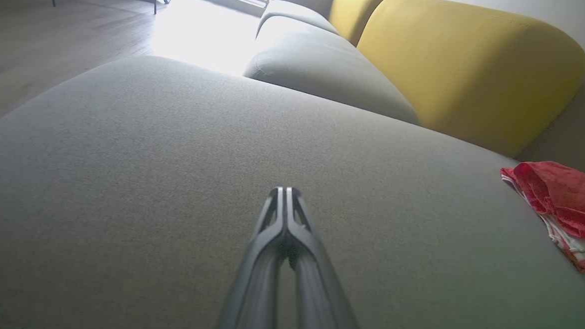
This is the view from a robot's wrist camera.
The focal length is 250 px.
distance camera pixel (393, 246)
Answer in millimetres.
251 millimetres.
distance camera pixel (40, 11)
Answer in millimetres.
1299 millimetres.
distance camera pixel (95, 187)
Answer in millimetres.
197 millimetres.
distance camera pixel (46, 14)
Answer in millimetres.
1292 millimetres.
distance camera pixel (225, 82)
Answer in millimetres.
422 millimetres.
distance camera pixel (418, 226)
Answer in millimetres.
281 millimetres.
